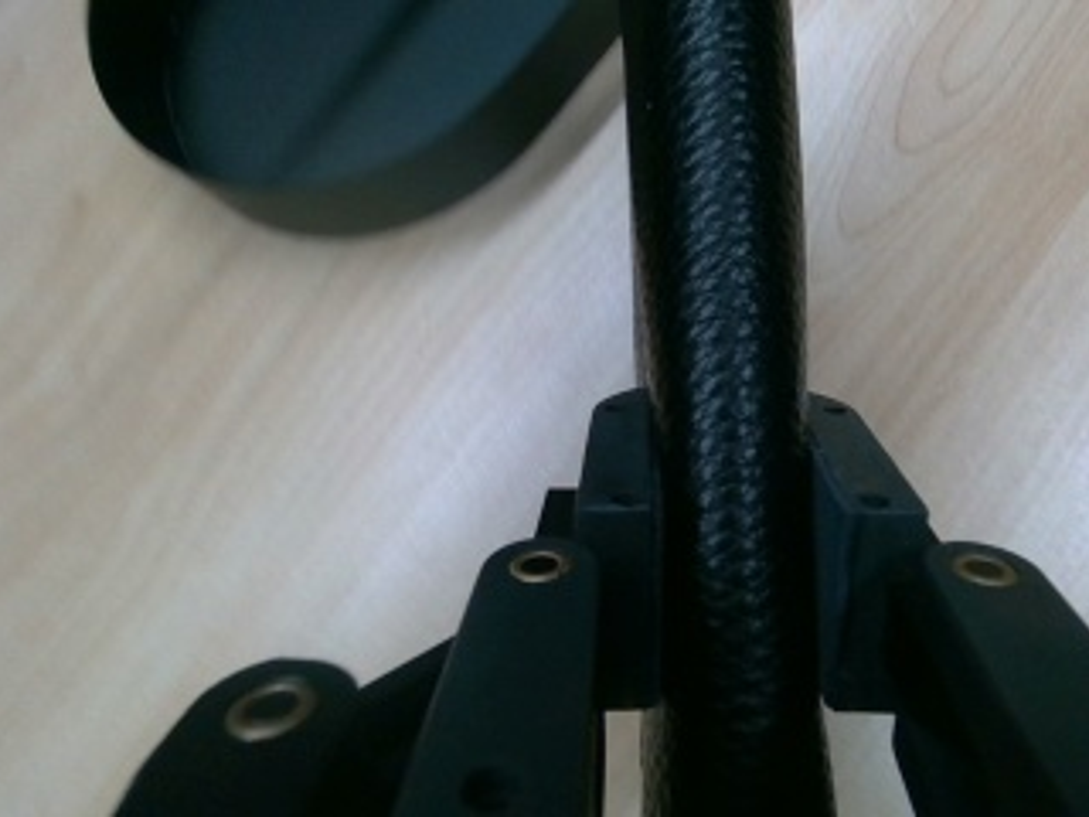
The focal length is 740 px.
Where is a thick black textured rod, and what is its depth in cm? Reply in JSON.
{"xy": [733, 747], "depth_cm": 8.2}
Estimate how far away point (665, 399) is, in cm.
9.3
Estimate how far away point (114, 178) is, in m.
0.246
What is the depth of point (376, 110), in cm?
23.6
